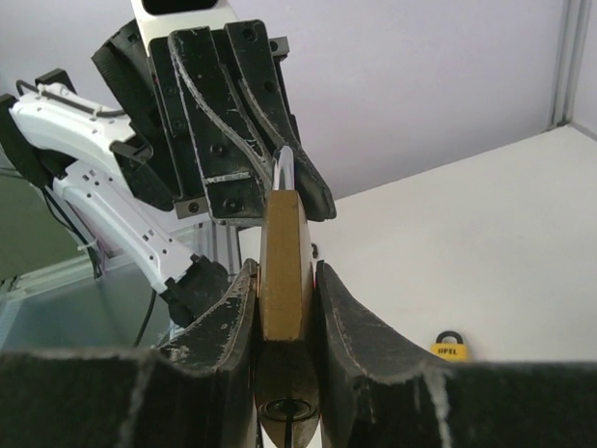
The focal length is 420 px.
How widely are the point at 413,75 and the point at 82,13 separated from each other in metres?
0.570

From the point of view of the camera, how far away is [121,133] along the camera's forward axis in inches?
14.86

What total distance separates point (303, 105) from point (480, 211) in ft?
1.217

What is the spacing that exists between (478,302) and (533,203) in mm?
234

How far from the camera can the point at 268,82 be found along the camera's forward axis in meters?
0.208

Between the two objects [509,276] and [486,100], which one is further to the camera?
[486,100]

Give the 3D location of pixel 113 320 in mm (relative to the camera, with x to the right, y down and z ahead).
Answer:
(-330, 171, 736)

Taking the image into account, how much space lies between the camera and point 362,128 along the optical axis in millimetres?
833

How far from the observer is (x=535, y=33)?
0.772m

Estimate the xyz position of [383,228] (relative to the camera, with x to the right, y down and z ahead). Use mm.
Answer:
(151, 8, 743)

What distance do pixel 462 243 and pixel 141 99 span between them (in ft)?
1.793

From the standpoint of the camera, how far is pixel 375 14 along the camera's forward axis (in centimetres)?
70.8

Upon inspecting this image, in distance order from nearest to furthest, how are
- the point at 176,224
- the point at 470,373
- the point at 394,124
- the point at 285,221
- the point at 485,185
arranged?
the point at 470,373
the point at 285,221
the point at 485,185
the point at 394,124
the point at 176,224

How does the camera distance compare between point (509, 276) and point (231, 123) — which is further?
point (509, 276)

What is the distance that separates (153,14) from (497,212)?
2.095 ft

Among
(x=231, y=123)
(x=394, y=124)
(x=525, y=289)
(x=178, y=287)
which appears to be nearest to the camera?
(x=231, y=123)

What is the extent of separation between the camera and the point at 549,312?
1.778 ft

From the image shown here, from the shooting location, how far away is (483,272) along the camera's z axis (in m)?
0.616

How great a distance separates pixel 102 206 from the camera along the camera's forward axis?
0.514 metres

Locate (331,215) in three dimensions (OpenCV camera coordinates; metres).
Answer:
(0.013, -0.003, 0.171)

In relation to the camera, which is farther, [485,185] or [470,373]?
[485,185]

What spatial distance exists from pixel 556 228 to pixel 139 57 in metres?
0.638

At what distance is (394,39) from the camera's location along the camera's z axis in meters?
0.737
